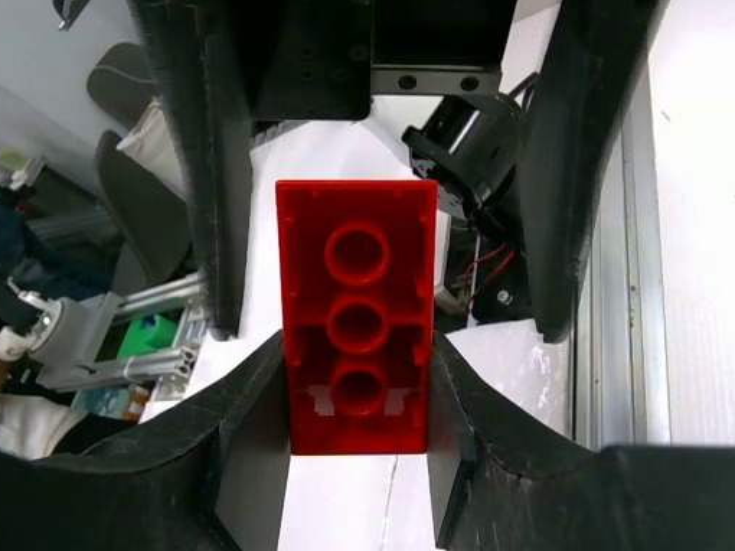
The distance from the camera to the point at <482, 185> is 41.3cm.
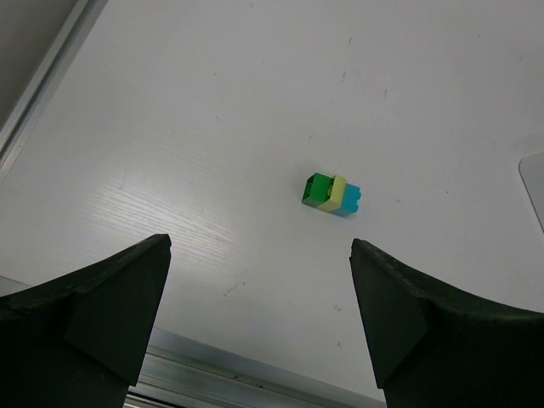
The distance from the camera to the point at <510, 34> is 52.6cm.
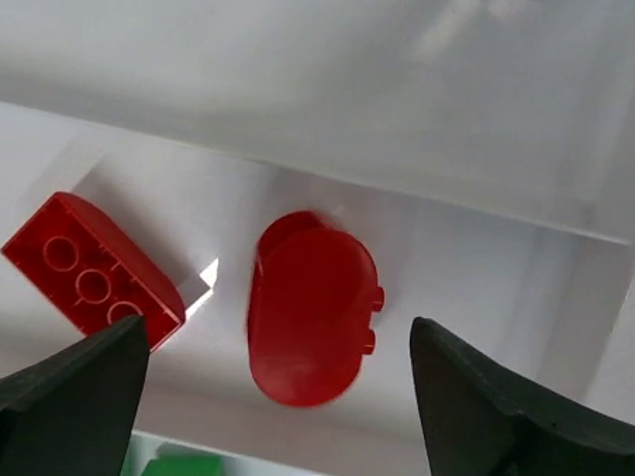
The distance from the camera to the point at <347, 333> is 18.3cm.
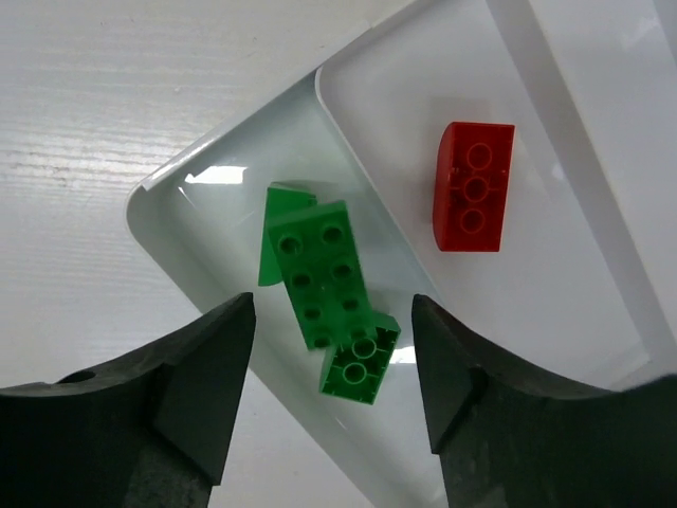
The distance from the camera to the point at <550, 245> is 24.4cm.
